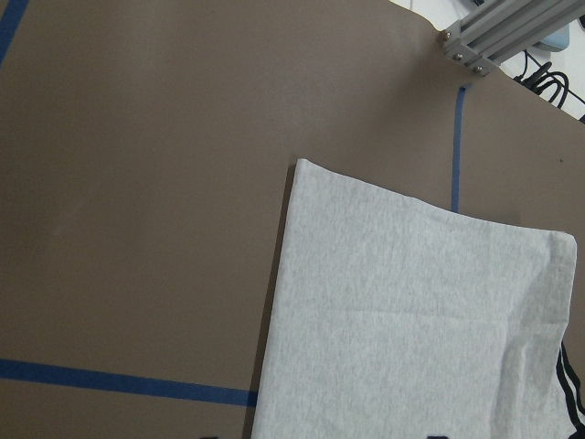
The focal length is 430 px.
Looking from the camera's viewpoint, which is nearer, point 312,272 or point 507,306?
point 312,272

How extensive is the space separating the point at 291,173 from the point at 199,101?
0.293 ft

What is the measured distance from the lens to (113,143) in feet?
0.936

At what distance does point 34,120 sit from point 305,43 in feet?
0.759

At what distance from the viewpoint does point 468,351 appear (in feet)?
1.296

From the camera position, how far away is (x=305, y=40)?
0.384 m

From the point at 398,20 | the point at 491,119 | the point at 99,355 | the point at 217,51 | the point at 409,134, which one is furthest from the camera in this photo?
the point at 491,119

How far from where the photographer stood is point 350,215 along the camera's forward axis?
0.365 metres

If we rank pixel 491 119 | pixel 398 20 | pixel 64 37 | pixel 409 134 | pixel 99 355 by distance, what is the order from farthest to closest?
pixel 491 119, pixel 398 20, pixel 409 134, pixel 64 37, pixel 99 355

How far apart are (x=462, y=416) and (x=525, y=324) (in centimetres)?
12.8

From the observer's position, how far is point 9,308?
0.239m

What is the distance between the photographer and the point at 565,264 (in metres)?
0.465

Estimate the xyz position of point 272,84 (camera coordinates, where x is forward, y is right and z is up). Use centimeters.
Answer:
(35.7, -1.7, 11.5)

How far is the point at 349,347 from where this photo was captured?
33.6 centimetres

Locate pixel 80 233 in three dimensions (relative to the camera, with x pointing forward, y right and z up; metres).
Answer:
(0.264, -0.132, -0.007)

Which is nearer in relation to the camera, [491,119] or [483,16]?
[483,16]

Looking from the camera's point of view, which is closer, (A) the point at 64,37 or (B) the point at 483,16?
(A) the point at 64,37

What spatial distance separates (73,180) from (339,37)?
0.894ft

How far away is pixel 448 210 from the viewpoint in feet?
1.390

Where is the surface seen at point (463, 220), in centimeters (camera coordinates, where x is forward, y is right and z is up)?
(43.0, 17.3, 0.1)

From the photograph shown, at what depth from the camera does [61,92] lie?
276 millimetres

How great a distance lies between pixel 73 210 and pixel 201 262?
0.285 feet

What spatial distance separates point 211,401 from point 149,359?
5.0 centimetres
